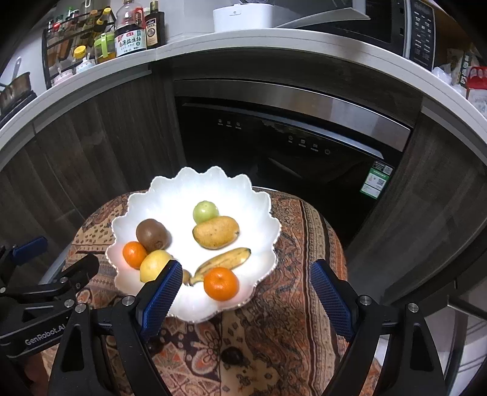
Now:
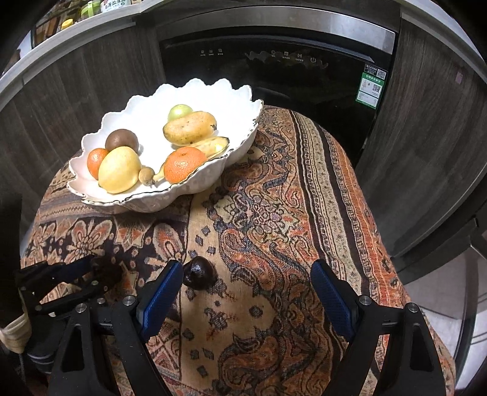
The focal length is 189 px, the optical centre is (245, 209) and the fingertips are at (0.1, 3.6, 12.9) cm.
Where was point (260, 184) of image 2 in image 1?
[274, 290]
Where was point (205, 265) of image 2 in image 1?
[238, 353]
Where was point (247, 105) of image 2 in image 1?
[267, 218]
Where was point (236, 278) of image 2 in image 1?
[257, 358]
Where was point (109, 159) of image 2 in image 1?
[150, 264]
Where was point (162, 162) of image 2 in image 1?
[197, 269]
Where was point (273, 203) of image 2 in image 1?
[282, 307]
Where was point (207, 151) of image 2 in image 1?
[233, 264]
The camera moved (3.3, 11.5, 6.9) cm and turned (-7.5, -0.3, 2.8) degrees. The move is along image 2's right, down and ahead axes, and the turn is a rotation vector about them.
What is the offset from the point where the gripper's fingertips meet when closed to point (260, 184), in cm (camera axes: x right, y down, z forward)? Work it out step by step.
Match in image 1: (274, 290)
Lens distortion: too large to triangulate
Estimated depth ≈ 21.6 cm
Right of the camera = (x - centre x) × depth / focal length = (260 - 245) × 21.6 / 189 = 1.7 cm
Down from the camera = (y - centre y) × depth / focal length = (184 - 209) × 21.6 / 189 = -2.9 cm
Offset = (right, down, depth) - fingertips = (1.7, -2.9, 21.6) - (0.1, 3.6, 12.9) = (1.6, -6.5, 8.7) cm
Is that point where the fingertips would close? no
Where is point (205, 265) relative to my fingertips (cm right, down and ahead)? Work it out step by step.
Match in image 1: (238, 353)
Lens distortion: too large to triangulate
Estimated depth ≈ 14.5 cm
Right of the camera ≈ -3.2 cm
Down from the camera ≈ 4.5 cm
Offset = (right, down, depth) - fingertips = (-3.2, 4.5, 14.5) - (0.1, 3.6, 12.9) = (-3.3, 0.9, 1.6) cm
Is that point where the fingertips would close? maybe
